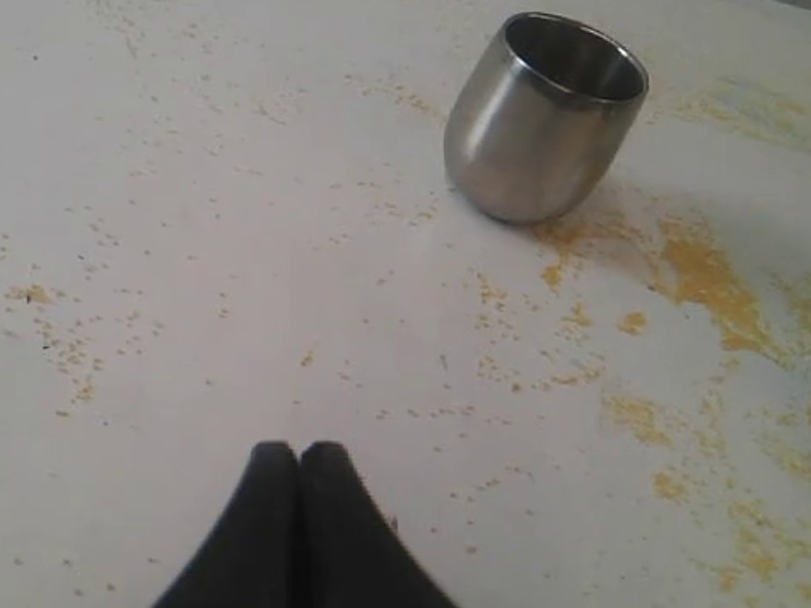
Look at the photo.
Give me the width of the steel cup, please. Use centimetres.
6.9 centimetres
